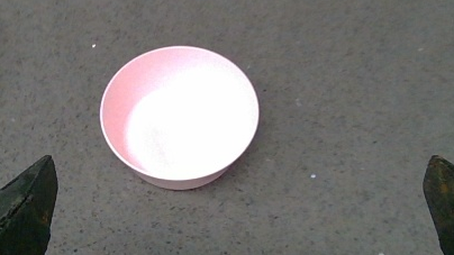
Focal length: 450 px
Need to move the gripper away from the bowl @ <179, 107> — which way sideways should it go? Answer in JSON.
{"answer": "right"}

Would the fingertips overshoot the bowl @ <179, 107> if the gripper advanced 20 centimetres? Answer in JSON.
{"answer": false}

